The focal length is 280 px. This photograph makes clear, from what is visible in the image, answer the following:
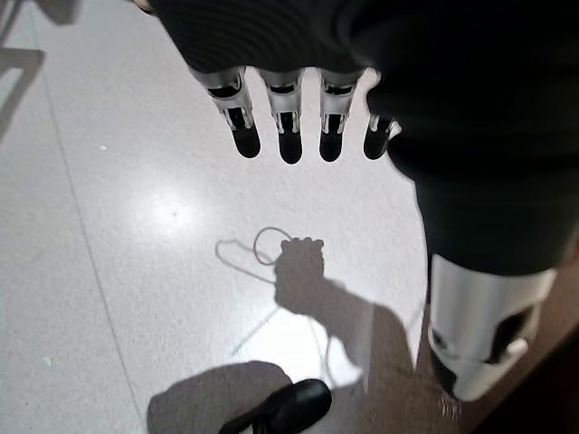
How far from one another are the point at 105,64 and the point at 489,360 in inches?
33.78

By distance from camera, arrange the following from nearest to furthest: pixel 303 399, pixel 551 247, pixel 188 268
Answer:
pixel 551 247
pixel 303 399
pixel 188 268

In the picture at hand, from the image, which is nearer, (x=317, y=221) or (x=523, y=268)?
(x=523, y=268)

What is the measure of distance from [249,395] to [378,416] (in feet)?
0.732

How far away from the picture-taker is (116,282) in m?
0.515

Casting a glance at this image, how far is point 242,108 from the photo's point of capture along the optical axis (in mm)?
133

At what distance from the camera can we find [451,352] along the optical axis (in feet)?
0.320

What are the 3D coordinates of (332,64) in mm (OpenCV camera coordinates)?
(10, -46, 77)

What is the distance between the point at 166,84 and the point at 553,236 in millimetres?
754

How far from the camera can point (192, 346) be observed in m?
0.493

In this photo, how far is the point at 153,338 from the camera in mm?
492

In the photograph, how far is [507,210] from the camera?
0.061 m

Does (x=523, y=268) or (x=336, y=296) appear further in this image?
(x=336, y=296)

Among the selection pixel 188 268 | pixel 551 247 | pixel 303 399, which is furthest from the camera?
pixel 188 268

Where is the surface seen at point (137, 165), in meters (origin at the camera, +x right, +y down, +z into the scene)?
(-0.324, -0.139, 0.582)

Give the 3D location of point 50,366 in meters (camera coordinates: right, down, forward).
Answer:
(-0.410, 0.222, 0.470)

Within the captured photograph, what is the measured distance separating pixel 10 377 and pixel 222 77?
647mm

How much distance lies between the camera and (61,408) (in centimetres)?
45.5

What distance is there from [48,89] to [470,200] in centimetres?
86.4

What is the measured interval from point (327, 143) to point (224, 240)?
40.6 centimetres

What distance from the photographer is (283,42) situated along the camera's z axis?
69 mm

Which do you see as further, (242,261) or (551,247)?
(242,261)

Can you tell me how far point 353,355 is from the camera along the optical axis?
0.508 metres
